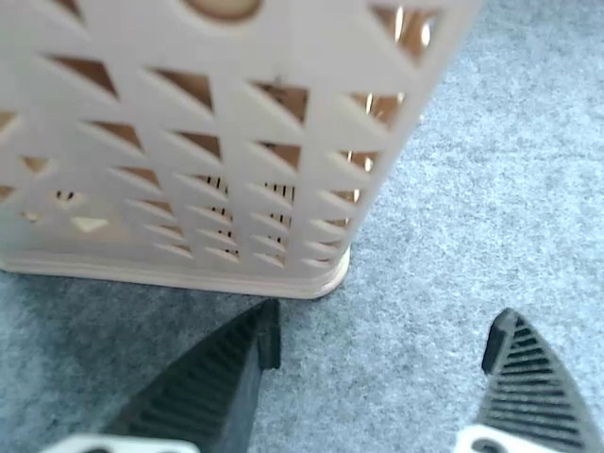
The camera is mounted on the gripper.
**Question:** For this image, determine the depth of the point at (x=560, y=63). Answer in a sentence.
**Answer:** In this image, the depth of the point at (x=560, y=63) is roughly 9.7 inches.

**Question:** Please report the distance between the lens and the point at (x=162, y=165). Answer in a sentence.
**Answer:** Relative to the camera, the point at (x=162, y=165) sits at a depth of 3.9 inches.

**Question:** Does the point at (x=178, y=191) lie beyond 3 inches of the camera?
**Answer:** Yes

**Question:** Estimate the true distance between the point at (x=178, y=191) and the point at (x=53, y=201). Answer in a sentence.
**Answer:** Between the point at (x=178, y=191) and the point at (x=53, y=201), the distance is 1.6 inches.

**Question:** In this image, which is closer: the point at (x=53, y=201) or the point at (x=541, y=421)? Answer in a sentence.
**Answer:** Looking at the point at (x=53, y=201) and the point at (x=541, y=421), the camera sits closer to the point at (x=541, y=421).

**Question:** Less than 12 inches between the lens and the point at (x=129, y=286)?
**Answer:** Yes

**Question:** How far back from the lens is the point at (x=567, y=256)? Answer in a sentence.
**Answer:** The camera is separated from the point at (x=567, y=256) by 7.7 inches.

